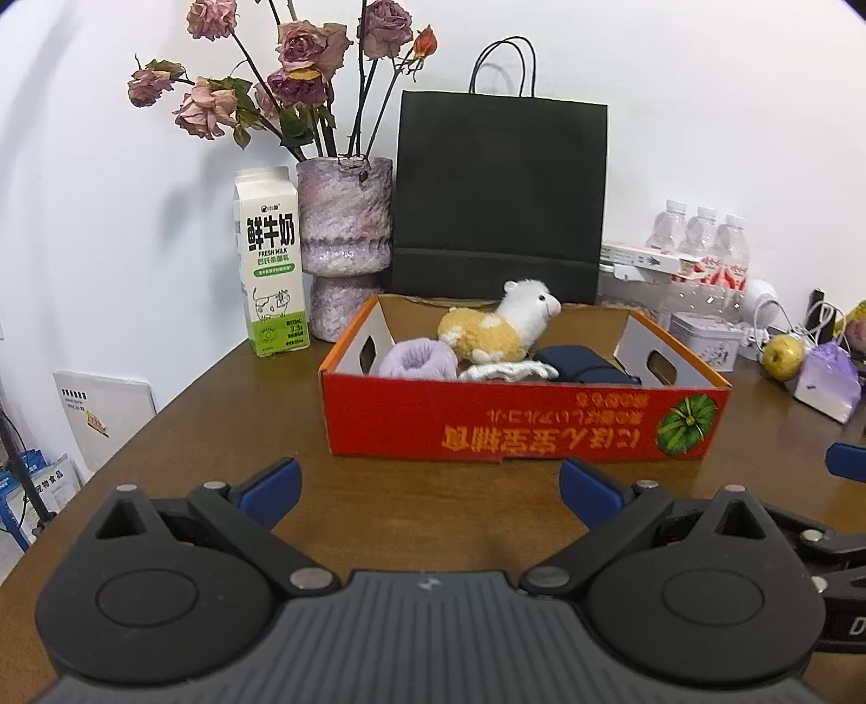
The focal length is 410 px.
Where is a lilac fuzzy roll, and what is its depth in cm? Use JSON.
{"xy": [417, 360], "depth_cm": 36.2}
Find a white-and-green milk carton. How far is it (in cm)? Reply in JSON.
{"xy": [271, 260], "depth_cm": 44.8}
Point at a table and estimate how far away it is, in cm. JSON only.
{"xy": [227, 433], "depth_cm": 32.6}
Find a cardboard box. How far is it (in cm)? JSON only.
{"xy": [519, 422], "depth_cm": 28.2}
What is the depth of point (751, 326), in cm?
52.6
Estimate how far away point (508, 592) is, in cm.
5.6
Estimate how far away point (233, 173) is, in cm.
55.3
